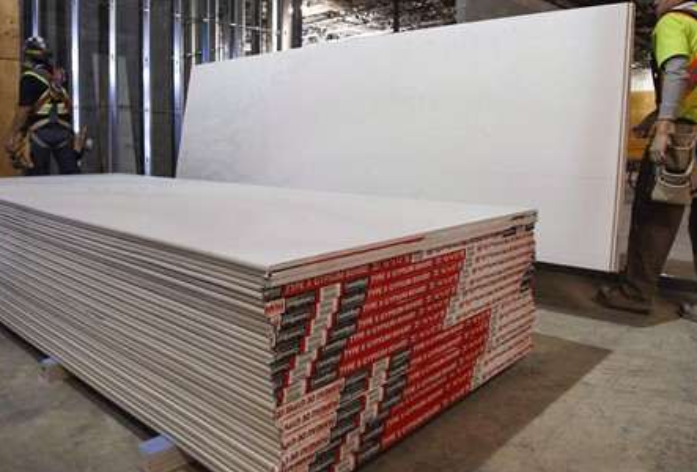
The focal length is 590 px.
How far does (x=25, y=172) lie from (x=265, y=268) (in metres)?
5.13

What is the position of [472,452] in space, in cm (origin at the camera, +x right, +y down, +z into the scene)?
(40, 69, 190)

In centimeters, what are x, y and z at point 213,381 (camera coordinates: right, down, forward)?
(-37, 40, 161)

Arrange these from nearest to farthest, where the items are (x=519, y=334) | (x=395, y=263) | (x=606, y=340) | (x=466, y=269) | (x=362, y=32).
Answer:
(x=395, y=263) < (x=466, y=269) < (x=519, y=334) < (x=606, y=340) < (x=362, y=32)

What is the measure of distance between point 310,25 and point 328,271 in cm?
1783

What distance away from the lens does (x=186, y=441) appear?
1727 millimetres

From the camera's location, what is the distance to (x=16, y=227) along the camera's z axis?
8.88ft

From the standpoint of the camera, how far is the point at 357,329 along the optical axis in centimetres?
164

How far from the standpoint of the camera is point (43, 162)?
5463mm

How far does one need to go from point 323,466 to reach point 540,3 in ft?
21.1

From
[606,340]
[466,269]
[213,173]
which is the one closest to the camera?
[466,269]

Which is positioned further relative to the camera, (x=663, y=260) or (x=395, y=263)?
(x=663, y=260)

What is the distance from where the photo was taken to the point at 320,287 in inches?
59.3

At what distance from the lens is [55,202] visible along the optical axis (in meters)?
2.73

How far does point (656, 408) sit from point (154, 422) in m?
1.81

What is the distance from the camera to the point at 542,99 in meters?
3.13

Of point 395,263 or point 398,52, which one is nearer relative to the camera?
point 395,263

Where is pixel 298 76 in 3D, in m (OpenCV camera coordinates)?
(-0.38, -1.21, 4.41)

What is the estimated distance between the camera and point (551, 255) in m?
3.20

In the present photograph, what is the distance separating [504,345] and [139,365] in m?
1.42

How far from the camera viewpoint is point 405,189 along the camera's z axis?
3.76 metres

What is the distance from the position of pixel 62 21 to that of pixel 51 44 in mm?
405
